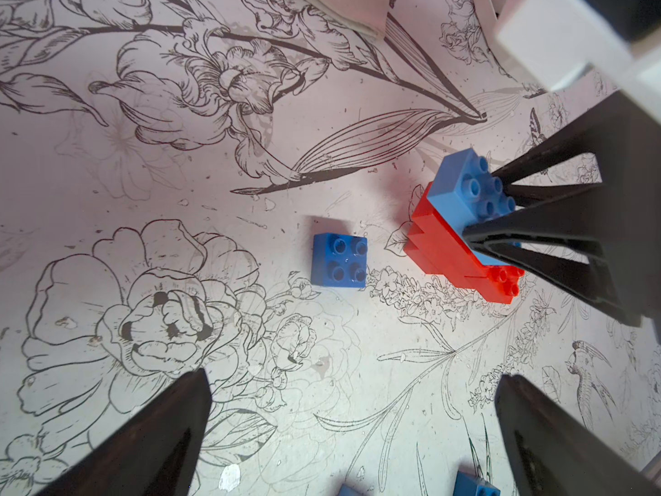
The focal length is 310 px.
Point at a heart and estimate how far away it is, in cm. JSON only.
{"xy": [446, 252], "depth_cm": 21.4}
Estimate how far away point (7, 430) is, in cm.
12.6
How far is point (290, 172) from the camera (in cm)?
20.4
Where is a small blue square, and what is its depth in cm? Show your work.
Pixel: (338, 260)
Opposite edges: (312, 258), (366, 263)
Size in pixels = √((366 − 312)² + (263 − 258)²) = 54 px
Physical size ≈ 3.6 cm
Distance = focal length × physical size ÷ size in pixels = 310 × 3.6 ÷ 54 = 20.7 cm
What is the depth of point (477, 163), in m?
0.163
